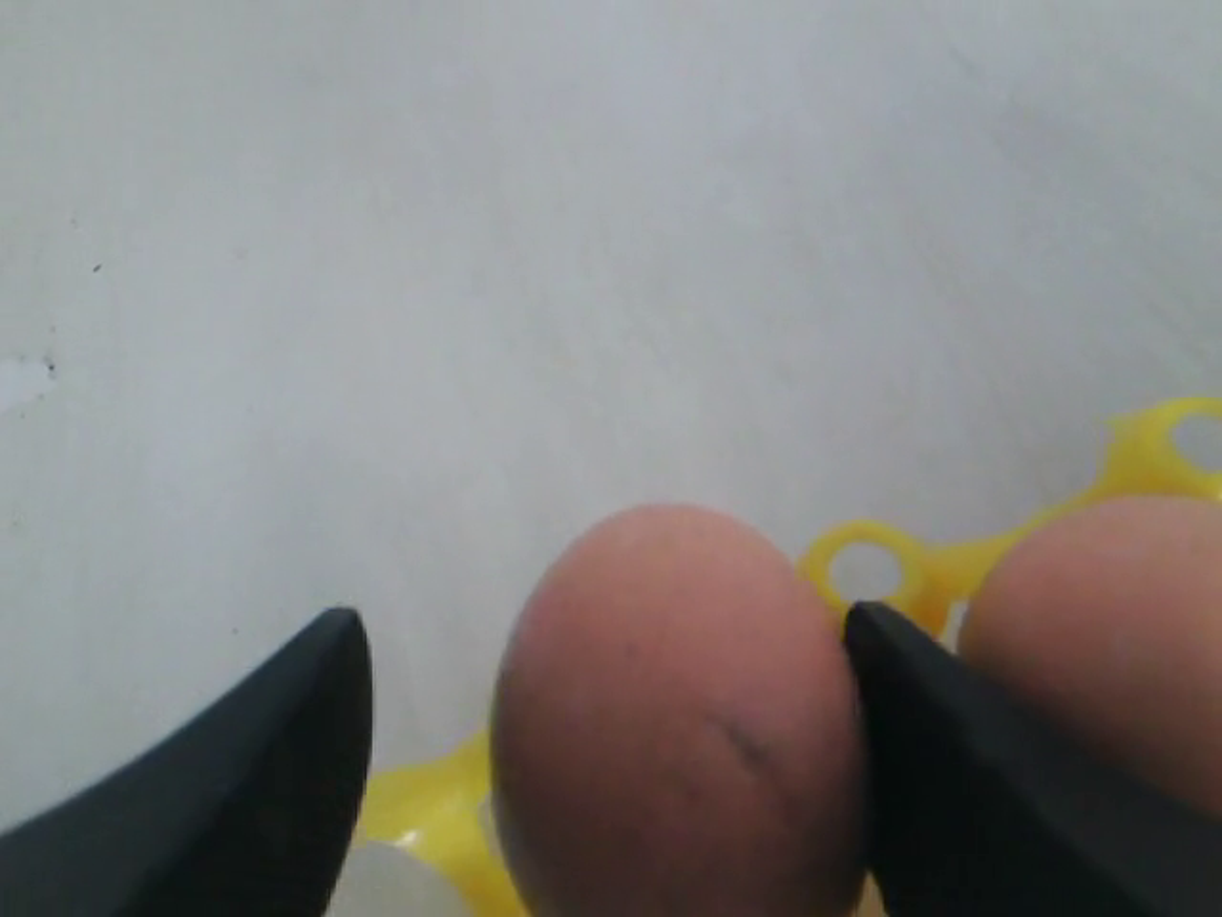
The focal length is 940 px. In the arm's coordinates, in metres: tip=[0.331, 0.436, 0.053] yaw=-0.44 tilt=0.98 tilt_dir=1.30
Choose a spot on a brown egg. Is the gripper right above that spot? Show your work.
Brown egg: at (678, 717)
Going straight down, the gripper lands at: (604, 669)
Error right in the picture ≈ 0.013 m
Error up in the picture ≈ -0.014 m
Picture right, in the arm's axes = (cos(yaw), sin(yaw)) = (cos(-0.44), sin(-0.44)) = (0.905, -0.426)
Picture up, in the arm's axes = (-sin(yaw), cos(yaw)) = (0.426, 0.905)
Move = error right * picture right + error up * picture up = 0.013 * (0.905, -0.426) + (-0.014) * (0.426, 0.905) = (0.006, -0.018) m
Goal = tip + move = (0.331, 0.436) + (0.006, -0.018) = (0.337, 0.418) m
Distance to move = sqrt(0.006^2 + (-0.018)^2) = 0.019 m
Lined up (within 0.02 m)? 0.019 < 0.02, so yes
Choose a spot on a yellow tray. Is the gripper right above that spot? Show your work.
Yellow tray: at (869, 566)
Going straight down, the gripper lands at: (604, 669)
Error right in the picture ≈ 0.039 m
Error up in the picture ≈ 0.035 m
Picture right, in the arm's axes = (cos(yaw), sin(yaw)) = (cos(-0.44), sin(-0.44)) = (0.905, -0.426)
Picture up, in the arm's axes = (-sin(yaw), cos(yaw)) = (0.426, 0.905)
Move = error right * picture right + error up * picture up = 0.039 * (0.905, -0.426) + 0.035 * (0.426, 0.905) = (0.050, 0.015) m
Goal = tip + move = (0.331, 0.436) + (0.050, 0.015) = (0.381, 0.451) m
Distance to move = sqrt(0.050^2 + 0.015^2) = 0.052 m
Lined up (within 0.02 m)? 0.052 >= 0.02, so no
